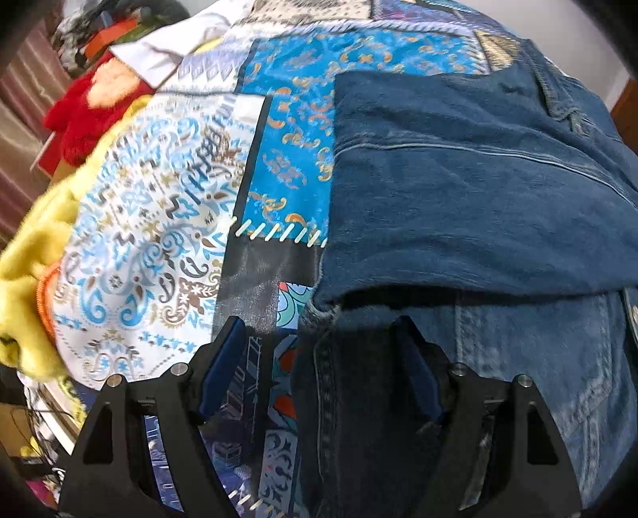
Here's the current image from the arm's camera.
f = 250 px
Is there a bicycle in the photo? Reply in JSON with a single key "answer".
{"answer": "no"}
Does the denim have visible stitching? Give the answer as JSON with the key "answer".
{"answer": "yes"}
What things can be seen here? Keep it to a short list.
Folded denim, patchwork fabric, yellow cloth, red fuzzy item, black gripper jaws
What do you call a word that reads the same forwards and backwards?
A palindrome
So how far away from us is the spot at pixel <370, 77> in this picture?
16.3 centimeters
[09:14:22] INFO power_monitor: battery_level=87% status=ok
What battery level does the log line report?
87%
